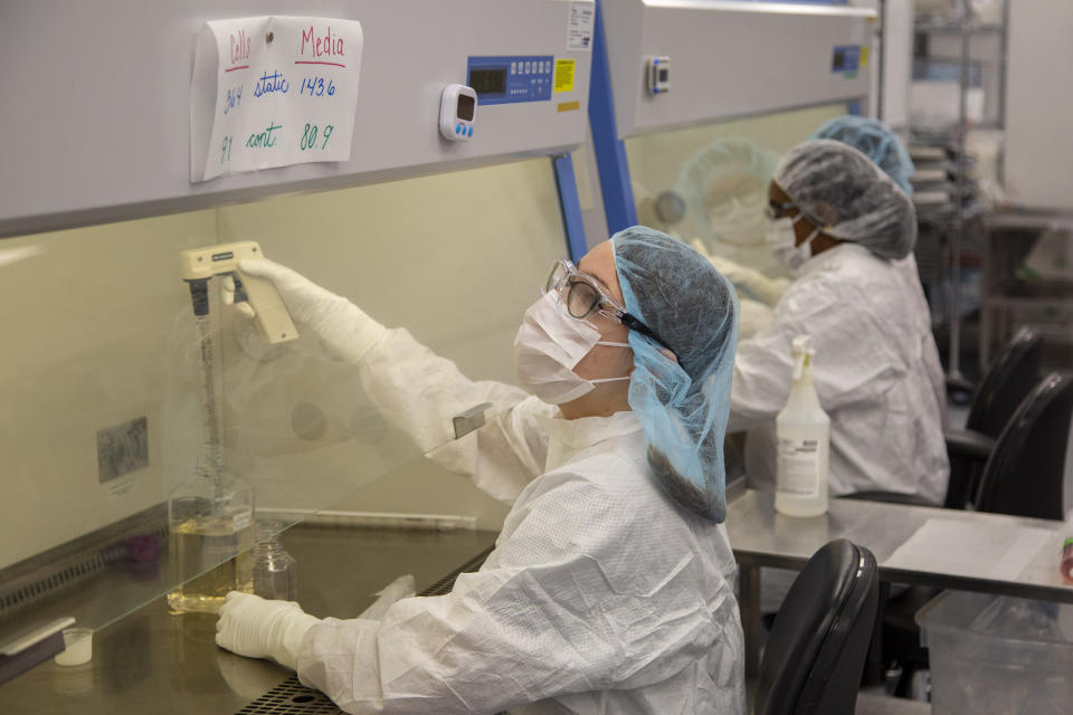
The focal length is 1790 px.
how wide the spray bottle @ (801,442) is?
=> 0.08m
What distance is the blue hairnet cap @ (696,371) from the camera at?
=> 2.19m
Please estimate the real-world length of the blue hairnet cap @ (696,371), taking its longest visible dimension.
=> 0.34m
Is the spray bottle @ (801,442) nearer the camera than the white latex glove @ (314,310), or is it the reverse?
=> the white latex glove
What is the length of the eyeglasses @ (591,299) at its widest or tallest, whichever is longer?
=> 0.18m
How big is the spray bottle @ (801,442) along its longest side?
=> 0.28m
